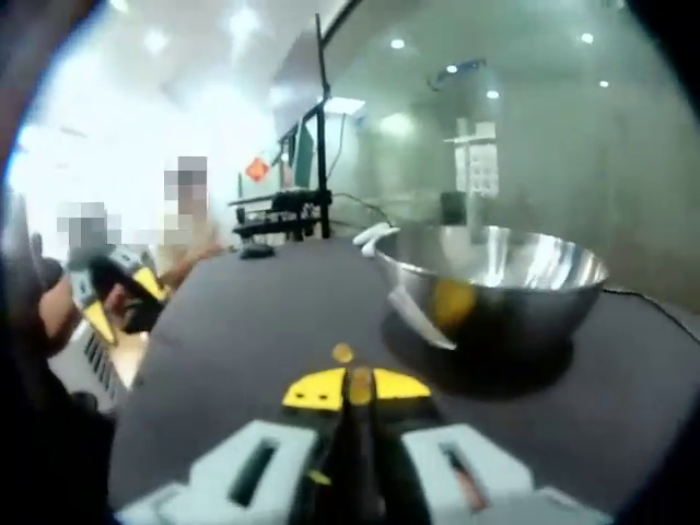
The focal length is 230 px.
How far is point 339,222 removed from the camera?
1448mm

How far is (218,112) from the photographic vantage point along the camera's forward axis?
228.5cm

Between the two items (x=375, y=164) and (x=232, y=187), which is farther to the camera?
(x=232, y=187)

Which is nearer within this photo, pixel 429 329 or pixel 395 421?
pixel 395 421

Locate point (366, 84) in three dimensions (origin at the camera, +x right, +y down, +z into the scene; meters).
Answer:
(0.040, -0.875, 0.867)

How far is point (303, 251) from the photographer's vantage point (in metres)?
0.600

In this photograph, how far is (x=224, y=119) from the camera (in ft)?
7.863

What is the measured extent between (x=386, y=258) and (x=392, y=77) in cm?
96.5

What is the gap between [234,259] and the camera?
0.544 m

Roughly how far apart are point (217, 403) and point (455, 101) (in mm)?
811

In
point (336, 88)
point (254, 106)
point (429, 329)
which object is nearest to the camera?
point (429, 329)

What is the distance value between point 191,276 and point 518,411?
0.586m

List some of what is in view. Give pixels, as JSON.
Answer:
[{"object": "small amber QQ candy", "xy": [361, 385]}, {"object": "stainless steel bowl", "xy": [492, 279]}]

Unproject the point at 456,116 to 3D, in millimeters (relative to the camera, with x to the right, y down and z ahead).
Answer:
(290, -440, 535)

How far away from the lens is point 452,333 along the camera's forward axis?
0.380 feet

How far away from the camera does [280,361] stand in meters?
0.178

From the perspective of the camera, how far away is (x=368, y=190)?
1098 mm

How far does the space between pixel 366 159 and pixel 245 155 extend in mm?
2719
